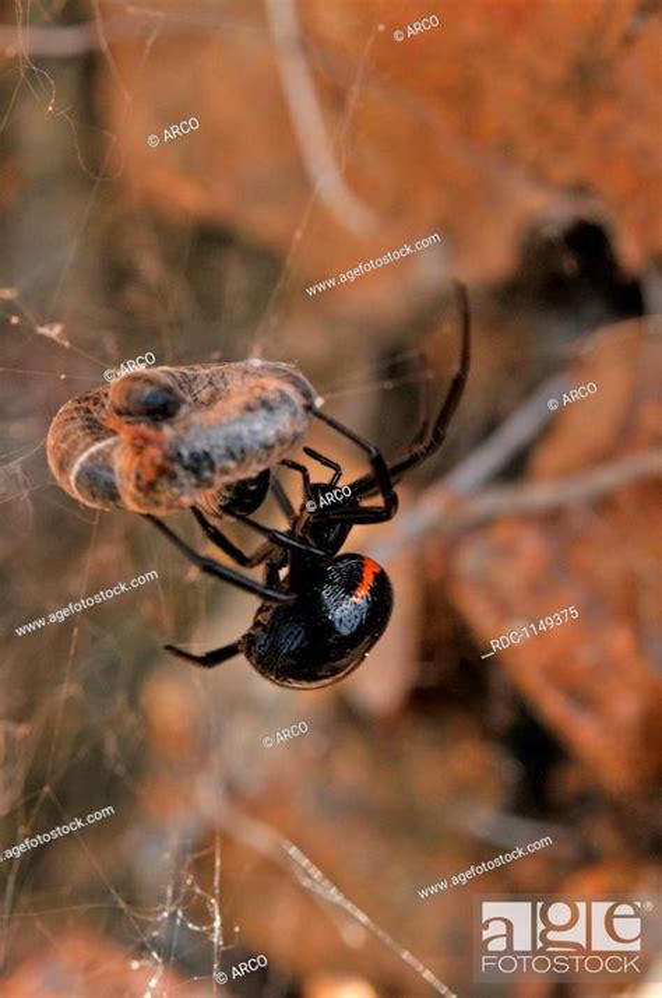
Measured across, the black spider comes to 1.6 cm.
